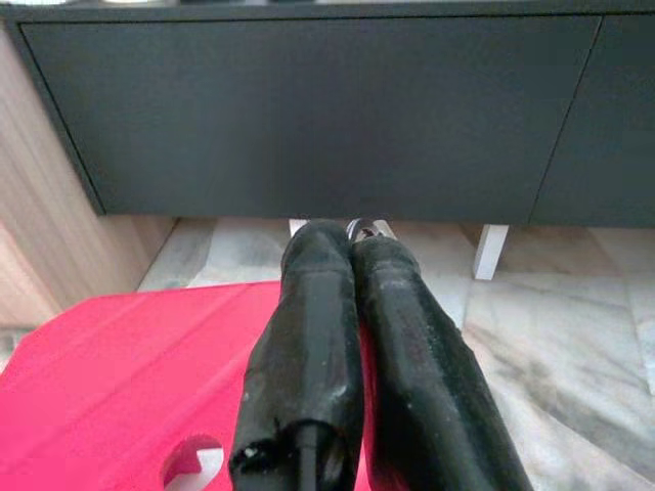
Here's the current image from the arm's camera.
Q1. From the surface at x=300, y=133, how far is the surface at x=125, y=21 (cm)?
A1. 27.3 centimeters

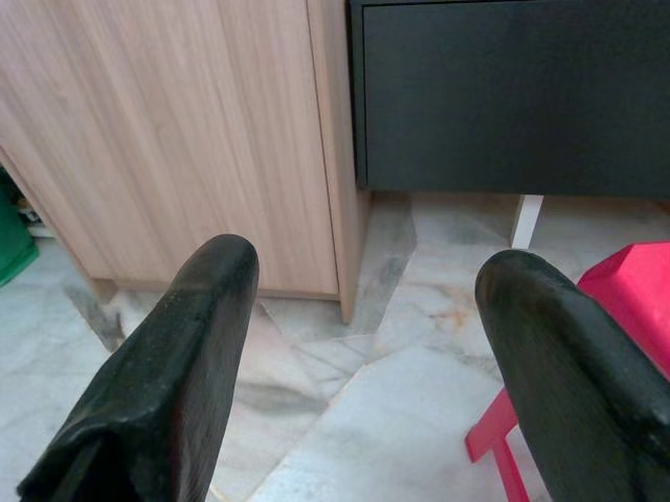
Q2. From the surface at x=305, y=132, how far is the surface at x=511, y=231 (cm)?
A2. 68.8 centimeters

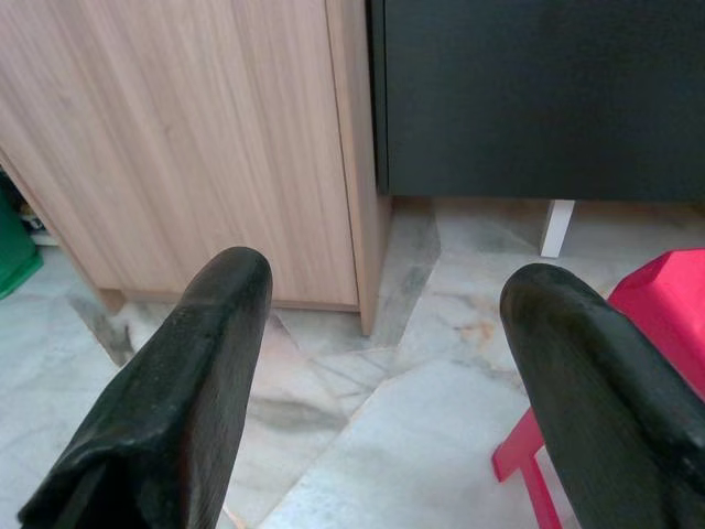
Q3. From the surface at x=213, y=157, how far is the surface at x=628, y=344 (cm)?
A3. 63.9 centimeters

